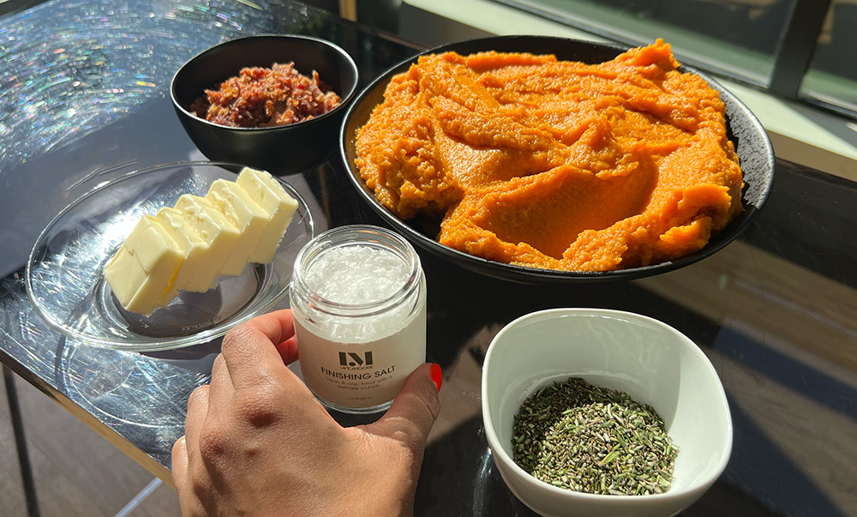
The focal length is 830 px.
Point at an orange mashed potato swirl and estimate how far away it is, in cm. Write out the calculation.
Position in the image: (554, 156)
Edges: (356, 142), (740, 173)
Apparent span = √((740 − 356)² + (173 − 142)²) = 385 px
True span ≈ 20.7 cm
Distance from the camera = focal length × true span / apparent span = 830 × 20.7 / 385 = 44.6 cm
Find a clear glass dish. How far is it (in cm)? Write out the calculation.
Position in the image: (108, 229)
Edges: (28, 273), (296, 255)
Apparent span = √((296 − 28)² + (273 − 255)²) = 269 px
True span ≈ 14.5 cm
Distance from the camera = focal length × true span / apparent span = 830 × 14.5 / 269 = 44.7 cm
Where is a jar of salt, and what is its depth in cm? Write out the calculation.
Position in the image: (358, 316)
Edges: (358, 225), (358, 412)
Apparent span = 412 − 225 = 187 px
True span ≈ 8.3 cm
Distance from the camera = focal length × true span / apparent span = 830 × 8.3 / 187 = 36.8 cm
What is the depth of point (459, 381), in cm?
41.8
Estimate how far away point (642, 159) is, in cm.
44.9
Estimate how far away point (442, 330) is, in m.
0.440
